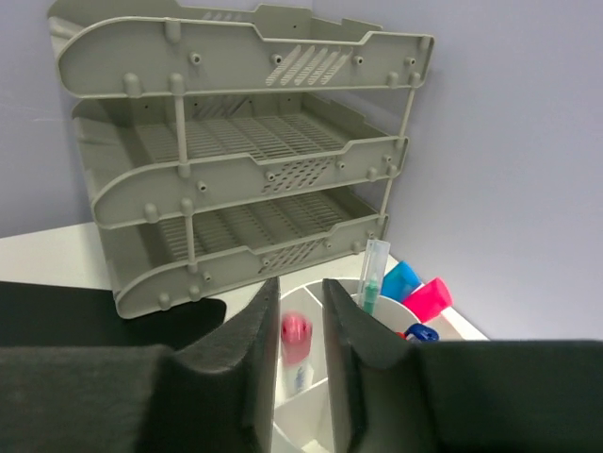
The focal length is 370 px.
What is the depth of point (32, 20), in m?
0.394
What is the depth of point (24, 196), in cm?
46.8
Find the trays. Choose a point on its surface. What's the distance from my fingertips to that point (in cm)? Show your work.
Where the fingertips would meet: pixel (301, 287), depth ≈ 14.9 cm
Trays: pixel (245, 179), depth ≈ 33.7 cm
Forward = object depth − fingertip depth = 33.7 − 14.9 = 18.8 cm
Right of the fingertips ≈ -5.3 cm
Down from the fingertips ≈ -6.8 cm
Straight-line distance = √(forward² + right² + down²) = √(18.8² + (-5.3)² + (-6.8)²) = 20.7 cm
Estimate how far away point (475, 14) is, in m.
0.333
